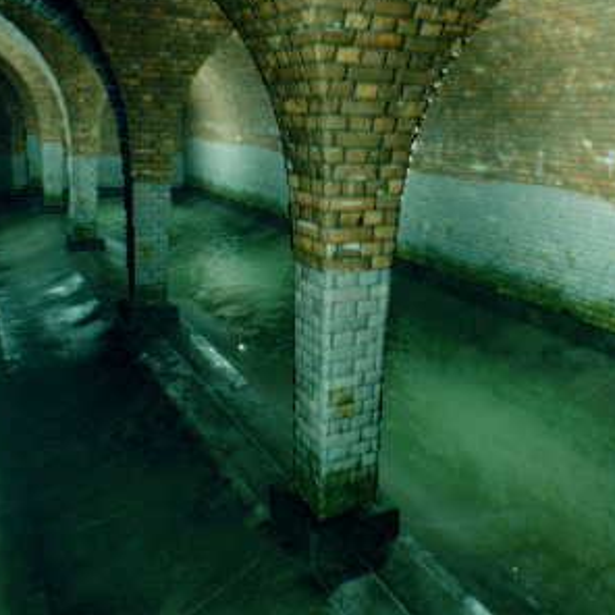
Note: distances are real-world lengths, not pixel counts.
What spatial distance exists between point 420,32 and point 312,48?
2.03 feet

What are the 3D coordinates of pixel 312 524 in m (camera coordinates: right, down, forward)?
(0.05, 1.29, 4.30)

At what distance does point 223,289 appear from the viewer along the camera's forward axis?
40.4ft

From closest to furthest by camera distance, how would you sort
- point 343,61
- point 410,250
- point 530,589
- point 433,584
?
point 343,61
point 433,584
point 530,589
point 410,250

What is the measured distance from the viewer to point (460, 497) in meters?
5.66

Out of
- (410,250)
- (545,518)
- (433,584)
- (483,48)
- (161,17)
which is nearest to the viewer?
(433,584)

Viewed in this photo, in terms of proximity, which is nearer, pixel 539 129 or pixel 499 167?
pixel 539 129

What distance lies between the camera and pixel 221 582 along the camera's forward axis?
4462 millimetres

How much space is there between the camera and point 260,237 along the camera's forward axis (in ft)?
52.6

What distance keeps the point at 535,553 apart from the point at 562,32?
18.2ft

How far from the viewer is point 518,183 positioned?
9070 millimetres

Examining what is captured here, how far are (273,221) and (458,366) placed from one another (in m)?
9.01

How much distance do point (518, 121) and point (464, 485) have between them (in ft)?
17.2

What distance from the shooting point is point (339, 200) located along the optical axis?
375cm

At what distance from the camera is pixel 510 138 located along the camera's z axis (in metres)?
9.01

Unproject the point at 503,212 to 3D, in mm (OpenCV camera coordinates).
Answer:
(2878, -1424, 9428)

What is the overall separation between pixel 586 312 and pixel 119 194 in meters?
18.0

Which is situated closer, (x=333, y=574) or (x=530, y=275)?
(x=333, y=574)

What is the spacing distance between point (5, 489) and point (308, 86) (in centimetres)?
445

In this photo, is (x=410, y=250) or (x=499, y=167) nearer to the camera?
(x=499, y=167)

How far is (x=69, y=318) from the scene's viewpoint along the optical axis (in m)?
9.62

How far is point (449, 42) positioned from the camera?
3533 mm

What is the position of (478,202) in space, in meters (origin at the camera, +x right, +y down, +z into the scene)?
(2.63, -1.65, 9.87)
